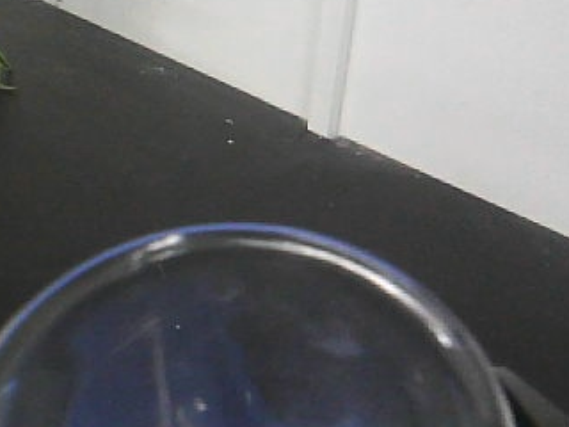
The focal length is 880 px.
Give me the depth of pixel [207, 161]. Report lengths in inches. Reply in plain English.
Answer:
In this image, the depth of pixel [207, 161] is roughly 29.3 inches.
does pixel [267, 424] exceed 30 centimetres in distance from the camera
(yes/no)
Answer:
No.
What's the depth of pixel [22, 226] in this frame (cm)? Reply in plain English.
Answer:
The camera sees pixel [22, 226] at a depth of 63.2 centimetres.
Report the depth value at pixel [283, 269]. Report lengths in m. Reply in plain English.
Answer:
Looking through the camera, pixel [283, 269] is about 0.119 metres away.
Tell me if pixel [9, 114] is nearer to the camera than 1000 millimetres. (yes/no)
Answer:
Yes.
